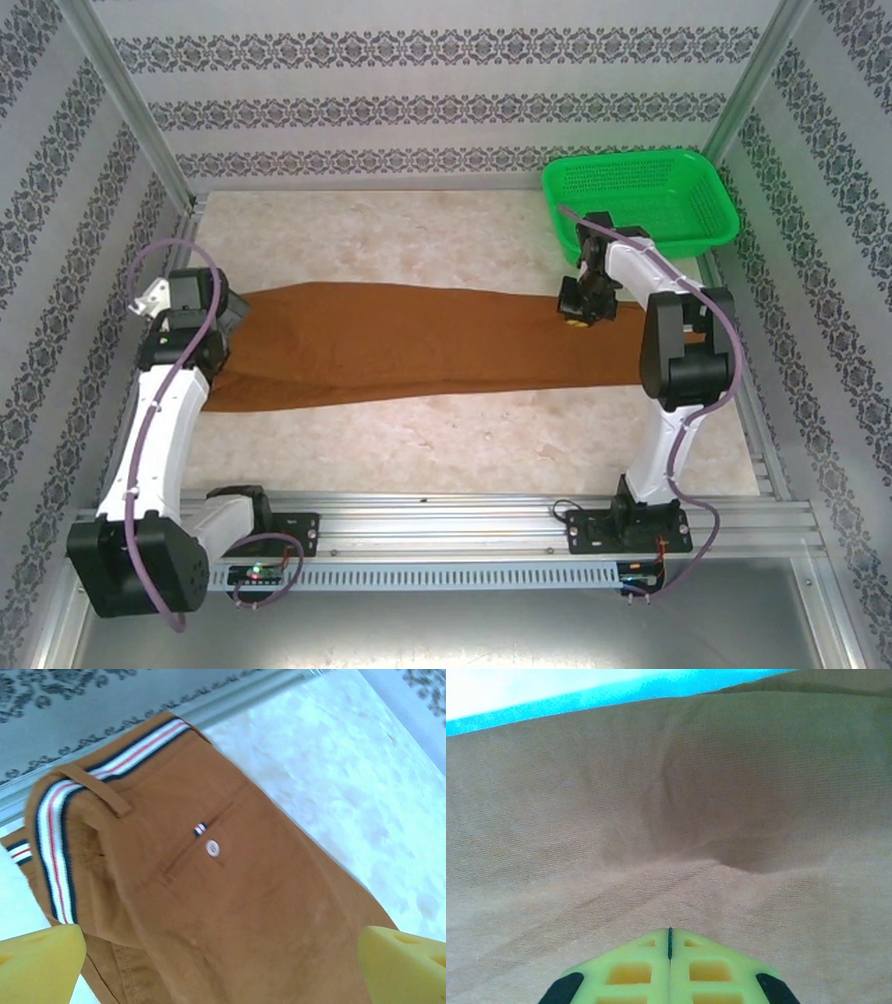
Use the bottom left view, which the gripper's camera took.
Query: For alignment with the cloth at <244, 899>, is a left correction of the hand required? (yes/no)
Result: No
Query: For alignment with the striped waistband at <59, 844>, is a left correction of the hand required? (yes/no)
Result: Yes
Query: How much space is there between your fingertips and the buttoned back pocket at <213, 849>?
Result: 15.6 cm
